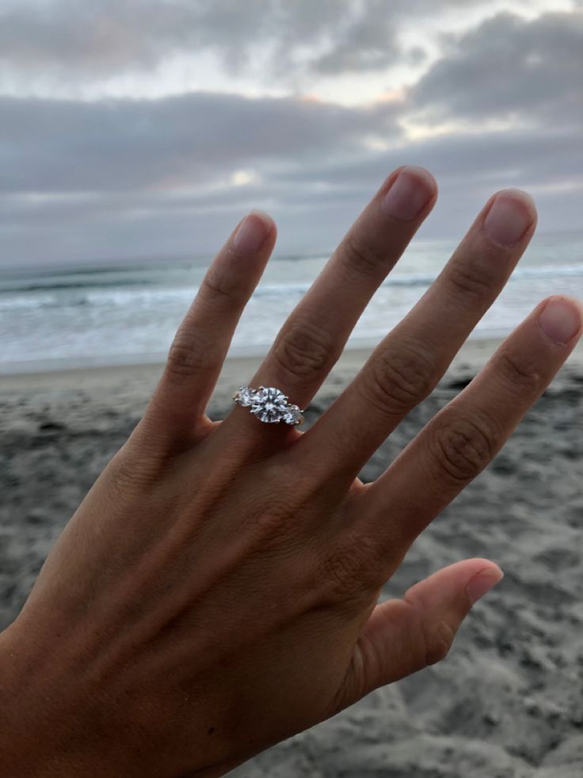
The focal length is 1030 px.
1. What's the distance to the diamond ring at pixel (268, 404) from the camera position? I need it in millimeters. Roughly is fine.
About 242 mm.
